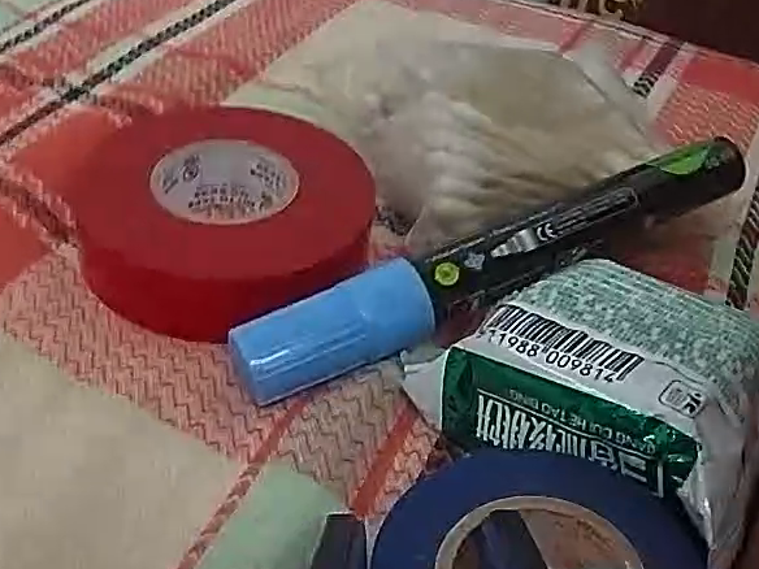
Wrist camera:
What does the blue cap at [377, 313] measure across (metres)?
Around 0.018 m, I'd say.

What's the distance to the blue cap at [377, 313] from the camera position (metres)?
I'd say 0.199 m.

